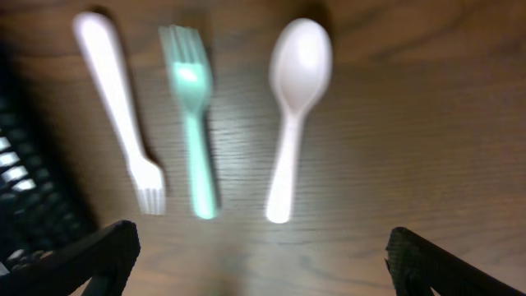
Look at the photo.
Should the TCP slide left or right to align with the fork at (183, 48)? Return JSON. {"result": "left"}
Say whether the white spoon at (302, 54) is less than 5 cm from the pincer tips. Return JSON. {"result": false}
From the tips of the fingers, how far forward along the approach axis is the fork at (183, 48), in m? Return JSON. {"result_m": 0.110}
